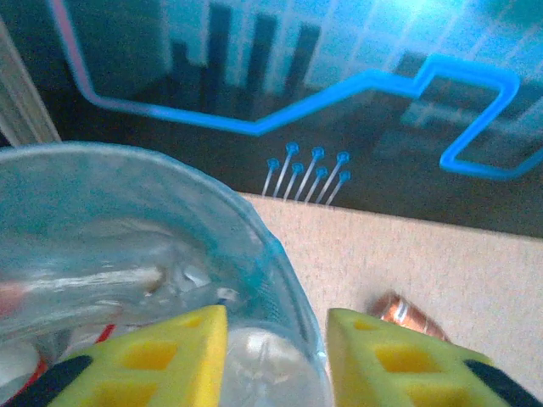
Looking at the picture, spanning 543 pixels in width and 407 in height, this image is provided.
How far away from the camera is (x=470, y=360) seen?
0.062m

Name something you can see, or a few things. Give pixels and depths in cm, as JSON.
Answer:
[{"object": "brown bottle", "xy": [407, 315], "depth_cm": 42.7}]

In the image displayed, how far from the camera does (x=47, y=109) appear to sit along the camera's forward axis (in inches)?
16.29

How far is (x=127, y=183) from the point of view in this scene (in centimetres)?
21.6

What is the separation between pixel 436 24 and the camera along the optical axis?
0.302m

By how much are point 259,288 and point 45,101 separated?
38.1cm

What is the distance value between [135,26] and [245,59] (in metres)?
0.111

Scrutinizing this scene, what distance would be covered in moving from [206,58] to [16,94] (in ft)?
0.741

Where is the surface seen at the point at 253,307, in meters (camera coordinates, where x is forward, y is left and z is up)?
(0.204, 0.011, -0.064)

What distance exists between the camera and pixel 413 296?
51.4cm

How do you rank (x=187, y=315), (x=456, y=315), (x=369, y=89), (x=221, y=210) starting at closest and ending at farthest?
(x=187, y=315), (x=221, y=210), (x=369, y=89), (x=456, y=315)

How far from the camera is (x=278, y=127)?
42.4 cm

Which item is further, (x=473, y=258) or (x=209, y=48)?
(x=473, y=258)

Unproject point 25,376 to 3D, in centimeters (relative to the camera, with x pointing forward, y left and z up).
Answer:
(23.4, 17.5, -12.4)

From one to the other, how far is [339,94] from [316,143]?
8.4cm

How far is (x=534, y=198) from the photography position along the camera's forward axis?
52.1cm

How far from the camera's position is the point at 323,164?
1.573ft

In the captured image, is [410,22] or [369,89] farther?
[369,89]
